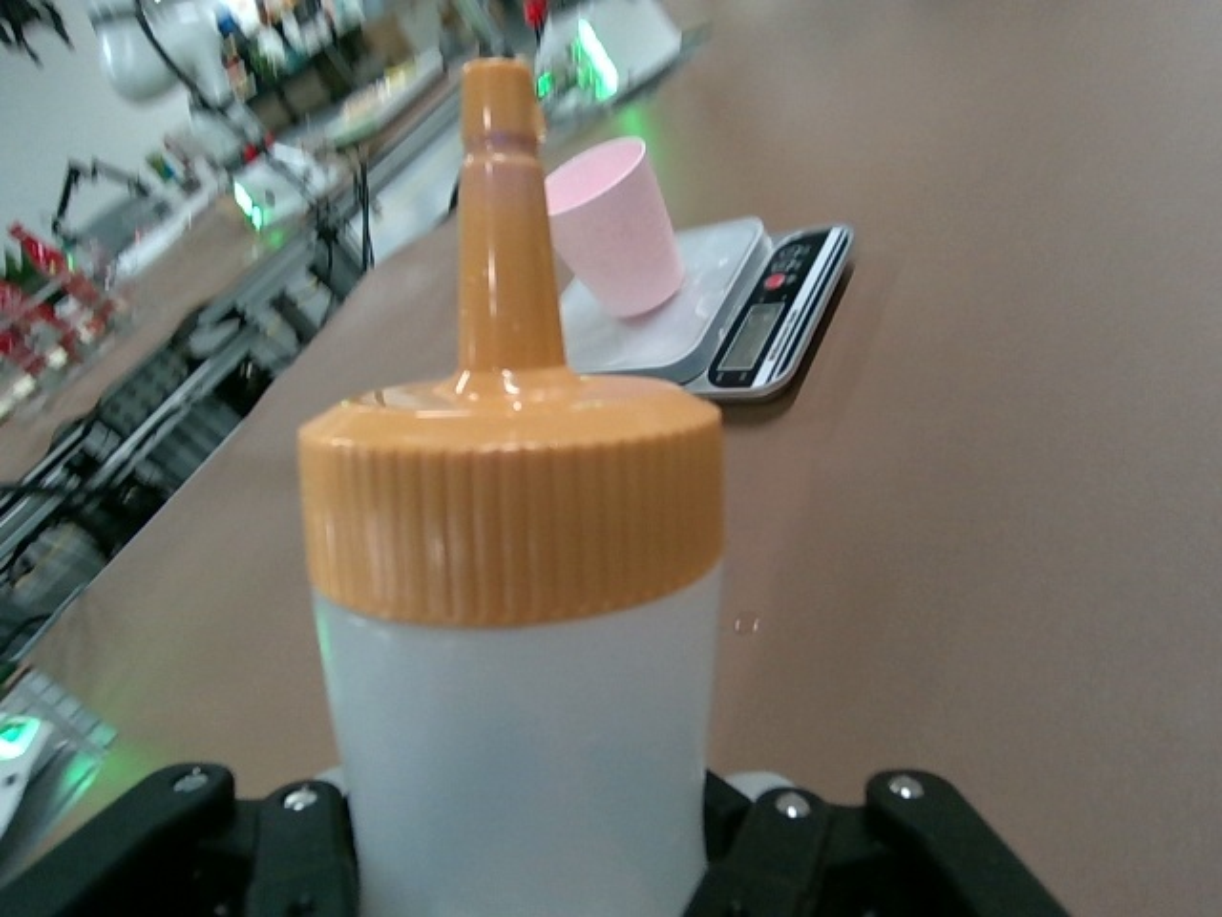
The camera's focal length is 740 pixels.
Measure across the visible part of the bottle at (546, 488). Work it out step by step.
True size ~ 4.6 cm
Edges: (300, 488), (722, 488)
Size in pixels = 722 - 300 = 422 px
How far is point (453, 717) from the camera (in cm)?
7.4
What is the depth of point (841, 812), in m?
0.109
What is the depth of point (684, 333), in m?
0.422
